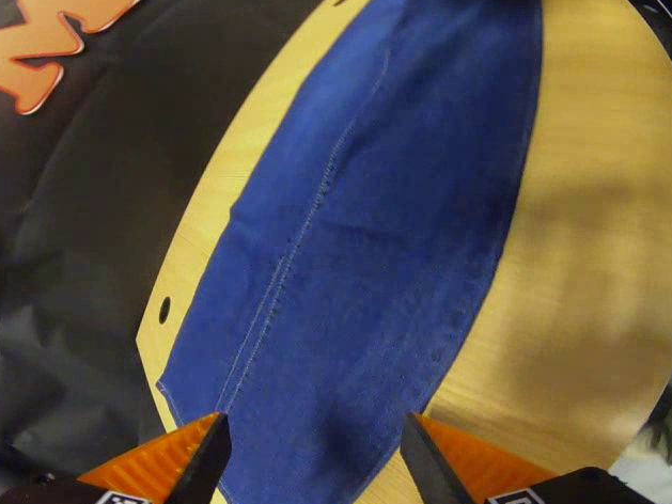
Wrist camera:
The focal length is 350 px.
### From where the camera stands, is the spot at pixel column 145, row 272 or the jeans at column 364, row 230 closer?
jeans at column 364, row 230

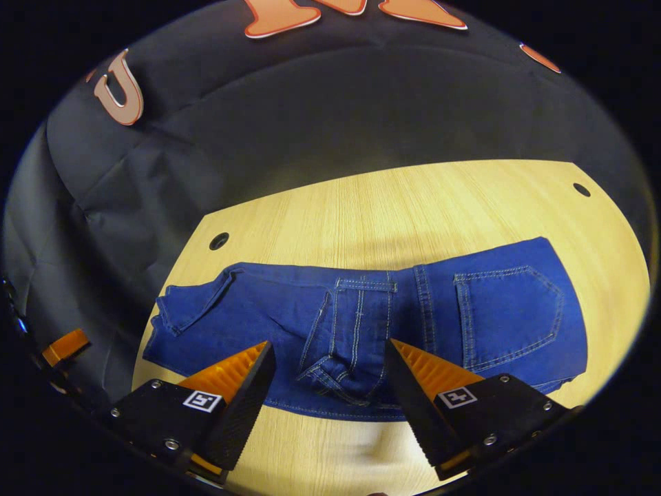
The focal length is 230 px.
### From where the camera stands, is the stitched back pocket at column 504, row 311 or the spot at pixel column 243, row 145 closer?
stitched back pocket at column 504, row 311

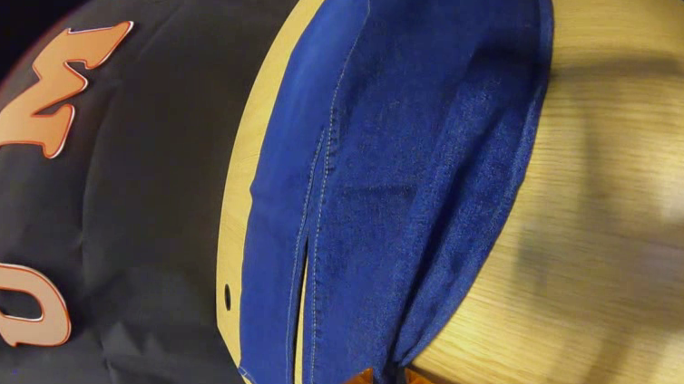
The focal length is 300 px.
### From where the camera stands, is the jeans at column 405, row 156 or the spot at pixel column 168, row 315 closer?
jeans at column 405, row 156

